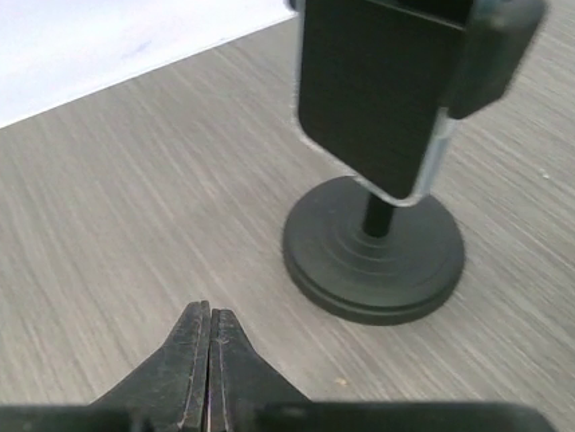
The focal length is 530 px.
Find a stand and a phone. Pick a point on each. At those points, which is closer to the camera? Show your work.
Stand: at (374, 262), depth ≈ 31.1 cm
Phone: at (386, 7), depth ≈ 17.1 cm
Compare the depths: 17.1 < 31.1
Closer: phone
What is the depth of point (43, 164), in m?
0.406
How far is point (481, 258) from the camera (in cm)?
32.7
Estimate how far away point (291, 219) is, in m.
0.343
